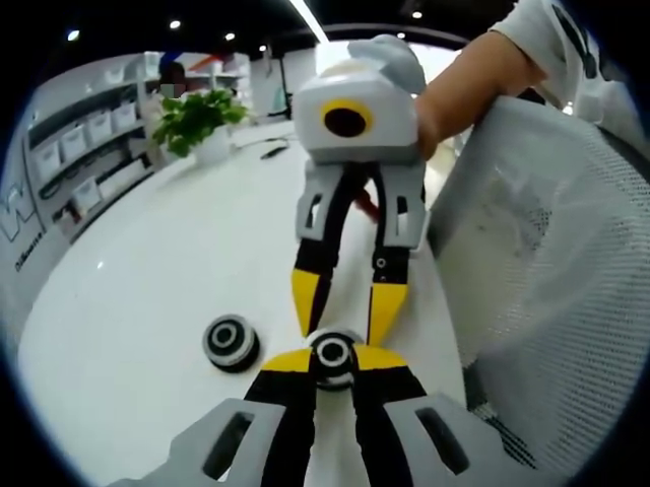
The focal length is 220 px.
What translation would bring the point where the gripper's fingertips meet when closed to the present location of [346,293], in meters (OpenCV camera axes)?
(0.011, -0.020, 0.064)

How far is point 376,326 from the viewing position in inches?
4.78

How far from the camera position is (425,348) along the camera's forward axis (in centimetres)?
13.2

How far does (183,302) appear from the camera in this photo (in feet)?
0.592

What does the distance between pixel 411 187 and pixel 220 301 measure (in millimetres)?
186

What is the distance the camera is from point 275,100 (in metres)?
1.664

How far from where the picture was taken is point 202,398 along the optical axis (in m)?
0.108

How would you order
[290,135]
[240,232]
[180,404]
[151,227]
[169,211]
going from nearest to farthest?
[180,404] < [240,232] < [151,227] < [169,211] < [290,135]

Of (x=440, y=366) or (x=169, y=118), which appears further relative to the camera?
(x=169, y=118)

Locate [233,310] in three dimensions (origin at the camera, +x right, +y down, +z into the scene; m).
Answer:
(-0.085, 0.055, 0.172)

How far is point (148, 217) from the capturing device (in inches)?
14.65

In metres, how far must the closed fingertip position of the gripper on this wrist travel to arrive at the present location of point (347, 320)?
0.045

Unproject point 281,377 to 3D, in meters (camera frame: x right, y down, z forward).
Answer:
(-0.020, 0.055, 0.078)

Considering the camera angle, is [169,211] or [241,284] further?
[169,211]

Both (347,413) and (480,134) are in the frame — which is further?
(480,134)

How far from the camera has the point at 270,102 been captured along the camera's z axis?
3.578m

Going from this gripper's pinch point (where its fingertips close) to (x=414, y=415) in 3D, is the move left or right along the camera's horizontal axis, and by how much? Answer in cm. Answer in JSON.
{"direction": "right", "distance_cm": 2.3}

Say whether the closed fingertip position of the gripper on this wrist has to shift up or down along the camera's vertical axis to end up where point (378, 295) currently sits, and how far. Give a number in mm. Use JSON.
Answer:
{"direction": "up", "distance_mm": 31}

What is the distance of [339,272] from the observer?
199 millimetres

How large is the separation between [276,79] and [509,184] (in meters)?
4.705

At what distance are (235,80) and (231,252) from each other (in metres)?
4.262

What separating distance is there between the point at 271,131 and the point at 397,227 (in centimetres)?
121.3

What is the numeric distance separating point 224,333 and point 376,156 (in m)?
0.159

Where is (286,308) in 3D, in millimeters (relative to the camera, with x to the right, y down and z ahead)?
(-35, 50, 172)

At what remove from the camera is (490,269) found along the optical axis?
161mm

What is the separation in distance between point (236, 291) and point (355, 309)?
113 mm

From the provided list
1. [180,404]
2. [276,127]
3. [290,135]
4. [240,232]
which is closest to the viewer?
[180,404]
